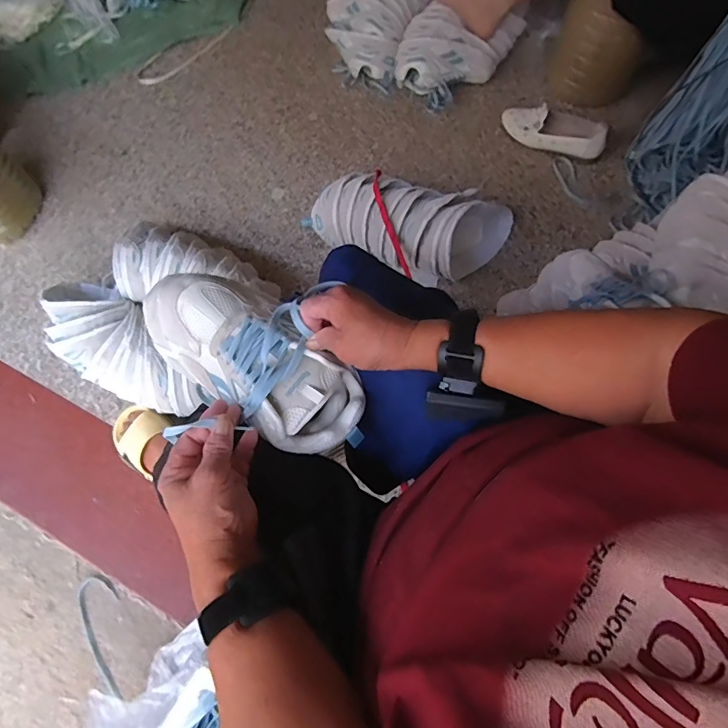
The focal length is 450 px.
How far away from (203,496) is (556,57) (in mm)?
1170

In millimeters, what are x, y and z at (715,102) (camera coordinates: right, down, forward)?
(670, -499, 864)

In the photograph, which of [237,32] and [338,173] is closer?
[338,173]

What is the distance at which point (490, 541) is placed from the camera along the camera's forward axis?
28.7cm

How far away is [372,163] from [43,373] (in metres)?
0.853

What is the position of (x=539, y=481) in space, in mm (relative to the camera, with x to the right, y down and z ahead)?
(107, 72, 278)

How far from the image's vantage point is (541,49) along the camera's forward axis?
113.7cm

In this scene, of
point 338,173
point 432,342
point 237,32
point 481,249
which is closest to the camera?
point 432,342

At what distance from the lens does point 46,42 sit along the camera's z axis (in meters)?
1.228

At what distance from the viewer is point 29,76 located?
1.171 metres

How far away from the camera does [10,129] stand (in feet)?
3.788

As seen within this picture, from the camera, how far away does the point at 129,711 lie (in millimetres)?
666

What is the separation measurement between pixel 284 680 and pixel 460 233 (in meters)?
0.834

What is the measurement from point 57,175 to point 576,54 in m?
1.222

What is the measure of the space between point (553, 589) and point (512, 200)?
95.6cm

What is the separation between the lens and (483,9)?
42.61 inches

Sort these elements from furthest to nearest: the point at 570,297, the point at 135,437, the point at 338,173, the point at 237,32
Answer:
the point at 237,32, the point at 338,173, the point at 135,437, the point at 570,297

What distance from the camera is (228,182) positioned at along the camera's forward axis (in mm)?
1082

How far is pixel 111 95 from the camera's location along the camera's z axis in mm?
1159

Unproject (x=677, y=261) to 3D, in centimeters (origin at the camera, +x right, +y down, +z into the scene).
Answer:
(45.1, -14.7, 65.2)

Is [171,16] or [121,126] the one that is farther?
[171,16]

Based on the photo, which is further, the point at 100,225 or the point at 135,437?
the point at 100,225

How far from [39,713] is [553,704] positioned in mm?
977
